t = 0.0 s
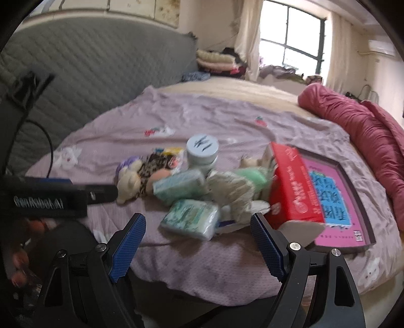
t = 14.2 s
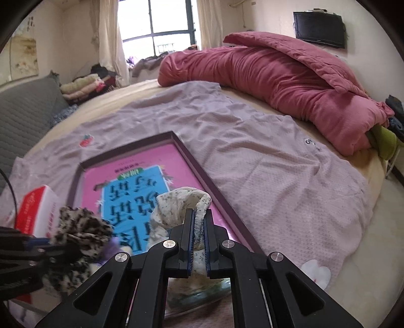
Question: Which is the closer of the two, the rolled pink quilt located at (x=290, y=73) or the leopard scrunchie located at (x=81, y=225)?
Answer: The leopard scrunchie is nearer the lens.

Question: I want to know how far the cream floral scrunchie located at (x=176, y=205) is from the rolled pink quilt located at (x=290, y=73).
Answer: About 51.7 centimeters apart.

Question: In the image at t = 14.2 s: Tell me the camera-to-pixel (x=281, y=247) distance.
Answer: Close to 14.6 centimeters.

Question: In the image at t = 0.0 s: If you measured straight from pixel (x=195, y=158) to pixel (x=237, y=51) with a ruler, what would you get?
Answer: Around 282.4 centimeters, point to point.

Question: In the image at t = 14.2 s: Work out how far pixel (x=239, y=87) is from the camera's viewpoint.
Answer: Roughly 64.6 centimeters from the viewpoint.

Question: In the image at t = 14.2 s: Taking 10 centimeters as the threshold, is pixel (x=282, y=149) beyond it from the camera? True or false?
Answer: true

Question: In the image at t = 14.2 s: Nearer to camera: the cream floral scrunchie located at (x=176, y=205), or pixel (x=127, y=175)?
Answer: Going with the cream floral scrunchie located at (x=176, y=205).

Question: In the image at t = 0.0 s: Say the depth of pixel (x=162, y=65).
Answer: Depth: 96.5 centimeters.

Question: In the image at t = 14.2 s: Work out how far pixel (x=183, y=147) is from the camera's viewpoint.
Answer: I'd estimate 27.6 centimeters.

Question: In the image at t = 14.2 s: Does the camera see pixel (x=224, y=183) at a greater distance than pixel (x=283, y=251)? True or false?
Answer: true

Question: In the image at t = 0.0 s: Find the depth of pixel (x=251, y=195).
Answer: Estimated at 18.7 centimeters.

